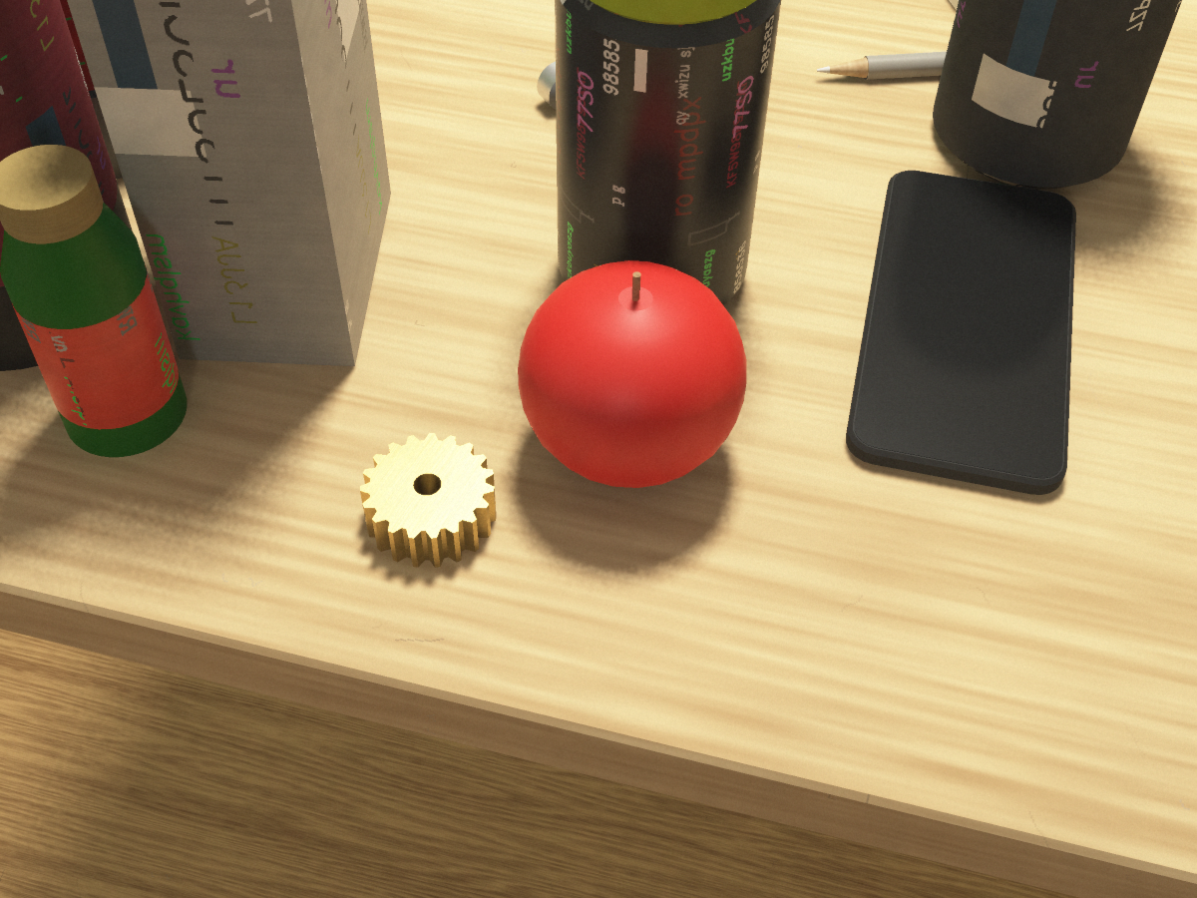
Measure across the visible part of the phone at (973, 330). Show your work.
Actual size ≈ 7.5 cm
Edge pixels: (866, 313), (1070, 347)
Size in the image = √((1070 - 866)² + (347 - 313)²) = 207 px
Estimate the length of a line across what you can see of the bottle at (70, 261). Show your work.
Actual size ≈ 11.1 cm
Edge pixels: (24, 148), (147, 450)
Size in the image = √((147 - 24)² + (450 - 148)²) = 326 px
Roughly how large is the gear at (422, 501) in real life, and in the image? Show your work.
Actual size ≈ 4.2 cm
Edge pixels: (363, 508), (494, 493)
Size in the image = √((494 - 363)² + (508 - 493)²) = 132 px
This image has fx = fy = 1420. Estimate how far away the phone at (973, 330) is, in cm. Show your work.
Depth = focal length · actual size / size in the image = 1420 · 7.5 / 207 = 51.4 cm
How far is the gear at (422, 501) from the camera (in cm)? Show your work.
Depth = focal length · actual size / size in the image = 1420 · 4.2 / 132 = 45.2 cm
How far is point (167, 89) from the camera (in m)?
0.425
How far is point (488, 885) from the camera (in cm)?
111.0
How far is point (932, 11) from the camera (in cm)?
66.6
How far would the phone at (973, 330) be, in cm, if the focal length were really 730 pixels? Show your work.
Depth = focal length · actual size / size in the image = 730 · 7.5 / 207 = 26.4 cm
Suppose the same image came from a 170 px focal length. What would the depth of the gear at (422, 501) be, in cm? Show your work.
Depth = focal length · actual size / size in the image = 170 · 4.2 / 132 = 5.4 cm
